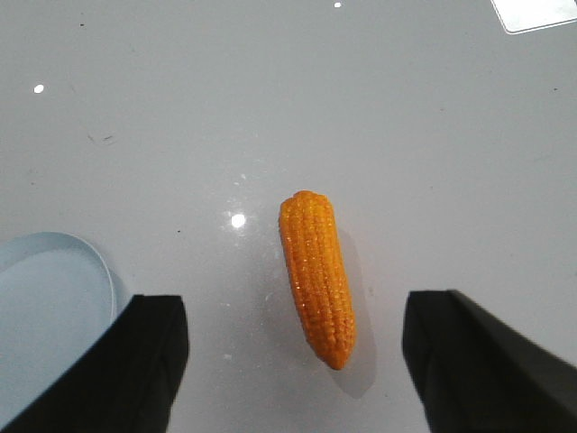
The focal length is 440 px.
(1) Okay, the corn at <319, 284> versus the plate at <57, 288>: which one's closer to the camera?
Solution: The nearer one is the corn.
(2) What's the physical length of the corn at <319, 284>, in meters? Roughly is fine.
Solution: Maybe 0.14 meters.
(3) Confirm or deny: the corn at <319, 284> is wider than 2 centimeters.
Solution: yep
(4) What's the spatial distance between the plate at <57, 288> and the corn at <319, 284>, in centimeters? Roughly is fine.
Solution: Around 25 centimeters.
